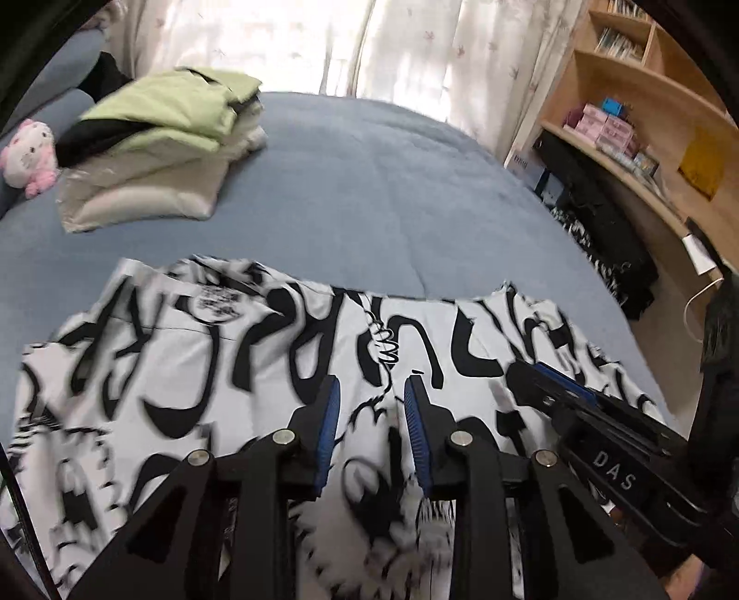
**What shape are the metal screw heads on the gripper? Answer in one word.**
Round

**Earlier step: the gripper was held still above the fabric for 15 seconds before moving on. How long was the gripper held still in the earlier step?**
15 seconds

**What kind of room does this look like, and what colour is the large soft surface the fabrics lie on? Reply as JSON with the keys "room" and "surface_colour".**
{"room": "bedroom", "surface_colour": "blue-grey"}

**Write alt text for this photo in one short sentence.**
A black two-fingered gripper hovers over a crumpled black-and-white patterned cloth, with a folded pile behind it.

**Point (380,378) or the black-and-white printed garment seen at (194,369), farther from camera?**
Point (380,378).

